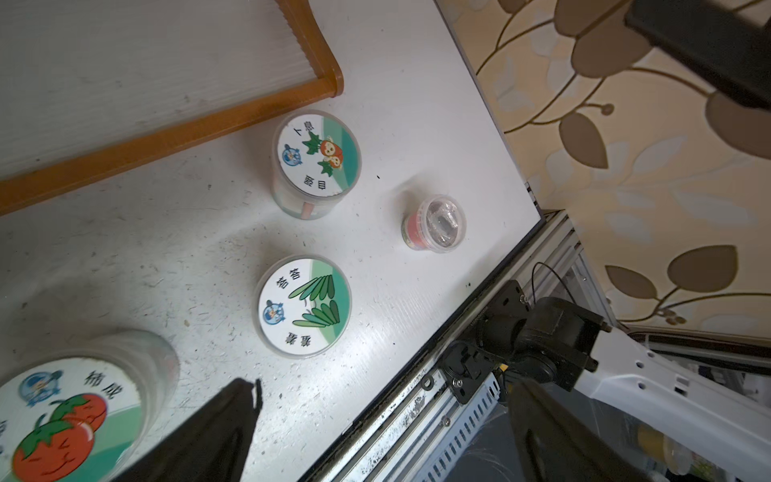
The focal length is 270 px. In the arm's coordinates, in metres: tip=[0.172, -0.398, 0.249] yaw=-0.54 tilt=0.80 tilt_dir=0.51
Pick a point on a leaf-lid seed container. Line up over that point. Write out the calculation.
Leaf-lid seed container: at (303, 306)
Spot straight below the gripper: (303, 339)
Error right in the picture ≈ -0.002 m
Error up in the picture ≈ 0.025 m
Picture right, in the arm's axes = (cos(yaw), sin(yaw)) = (cos(-0.54), sin(-0.54)) = (0.858, -0.514)
Picture up, in the arm's axes = (-sin(yaw), cos(yaw)) = (0.514, 0.858)
Move = error right * picture right + error up * picture up = -0.002 * (0.858, -0.514) + 0.025 * (0.514, 0.858) = (0.011, 0.022) m
Target = tip + move = (0.172, -0.398) + (0.011, 0.022) = (0.183, -0.376) m
Distance to move = sqrt(0.011^2 + 0.022^2) = 0.025 m
Lined up before the move (within 0.02 m)? 0.025 >= 0.02, so no
